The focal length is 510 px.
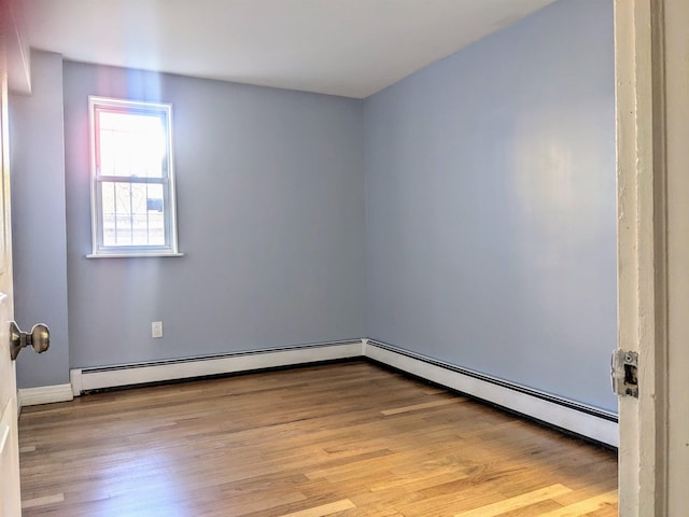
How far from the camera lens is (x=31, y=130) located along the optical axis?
10.8 ft

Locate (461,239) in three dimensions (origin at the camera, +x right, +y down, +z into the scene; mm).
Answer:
(782, -126, 3434)

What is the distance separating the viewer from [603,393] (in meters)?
2.51

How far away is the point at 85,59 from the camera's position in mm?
3484

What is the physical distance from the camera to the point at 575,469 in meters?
2.27

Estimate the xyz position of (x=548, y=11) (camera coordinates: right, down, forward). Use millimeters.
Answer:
(1095, -1326, 2752)

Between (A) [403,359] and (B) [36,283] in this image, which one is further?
(A) [403,359]

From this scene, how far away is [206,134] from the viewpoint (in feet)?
13.0

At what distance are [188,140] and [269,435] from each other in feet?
7.59

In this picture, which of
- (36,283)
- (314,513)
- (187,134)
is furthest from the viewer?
(187,134)

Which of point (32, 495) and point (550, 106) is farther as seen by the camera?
point (550, 106)

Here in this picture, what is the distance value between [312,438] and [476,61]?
8.15 feet

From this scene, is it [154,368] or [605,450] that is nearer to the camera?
[605,450]

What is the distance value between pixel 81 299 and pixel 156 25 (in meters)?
1.90

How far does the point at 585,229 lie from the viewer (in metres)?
2.60

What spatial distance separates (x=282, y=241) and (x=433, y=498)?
2.62 meters

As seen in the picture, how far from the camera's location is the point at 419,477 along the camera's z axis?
87.0 inches

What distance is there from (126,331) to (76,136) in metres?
1.41

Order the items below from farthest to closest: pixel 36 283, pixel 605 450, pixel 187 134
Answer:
1. pixel 187 134
2. pixel 36 283
3. pixel 605 450

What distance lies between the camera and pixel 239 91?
13.3ft

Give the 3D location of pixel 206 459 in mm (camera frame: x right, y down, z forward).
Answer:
(-653, 948, 2420)

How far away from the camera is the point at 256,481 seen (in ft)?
7.16

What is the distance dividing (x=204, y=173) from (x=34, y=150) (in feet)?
3.66
